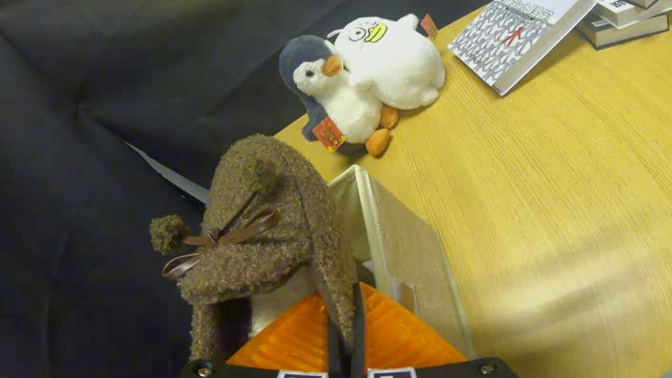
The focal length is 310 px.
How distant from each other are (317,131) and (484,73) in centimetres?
27.3

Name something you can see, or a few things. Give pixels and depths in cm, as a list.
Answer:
- brown fuzzy shoe (268, 230): 14.5 cm
- pale storage box (407, 258): 23.1 cm
- round table (614, 190): 24.7 cm

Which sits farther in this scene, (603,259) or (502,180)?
(502,180)

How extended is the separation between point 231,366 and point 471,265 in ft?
1.052

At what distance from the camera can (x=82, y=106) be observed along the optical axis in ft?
2.213

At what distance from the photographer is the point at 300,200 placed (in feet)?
0.507

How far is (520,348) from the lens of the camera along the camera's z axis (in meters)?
0.250

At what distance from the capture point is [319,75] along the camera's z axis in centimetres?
42.0

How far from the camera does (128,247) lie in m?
0.690

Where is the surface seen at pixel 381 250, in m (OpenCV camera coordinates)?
(0.029, 0.046, 0.197)

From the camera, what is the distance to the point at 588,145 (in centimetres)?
28.9

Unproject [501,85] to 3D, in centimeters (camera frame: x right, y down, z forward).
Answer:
(23.7, -16.4, 38.1)

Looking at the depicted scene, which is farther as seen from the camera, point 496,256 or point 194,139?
point 194,139

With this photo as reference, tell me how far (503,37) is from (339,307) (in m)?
0.484

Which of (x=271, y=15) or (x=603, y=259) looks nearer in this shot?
(x=603, y=259)

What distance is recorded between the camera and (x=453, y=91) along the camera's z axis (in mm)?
469

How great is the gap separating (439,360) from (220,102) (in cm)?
84.7

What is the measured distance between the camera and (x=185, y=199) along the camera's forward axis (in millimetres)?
907
